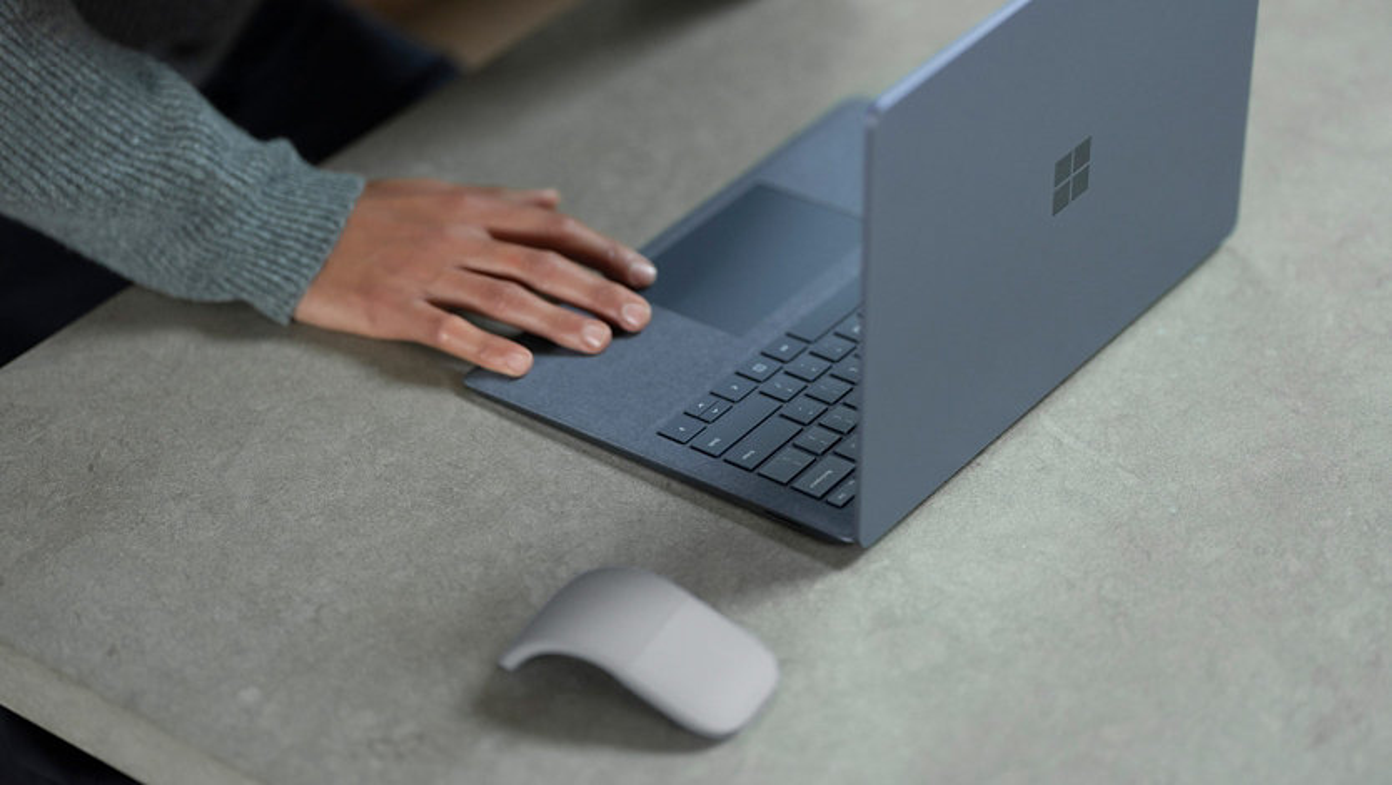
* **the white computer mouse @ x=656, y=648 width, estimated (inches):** 1.9
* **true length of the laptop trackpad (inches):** 4.6
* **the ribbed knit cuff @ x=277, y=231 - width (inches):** 3.1
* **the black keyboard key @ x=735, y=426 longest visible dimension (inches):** 1.7
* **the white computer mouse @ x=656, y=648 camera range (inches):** 39.2
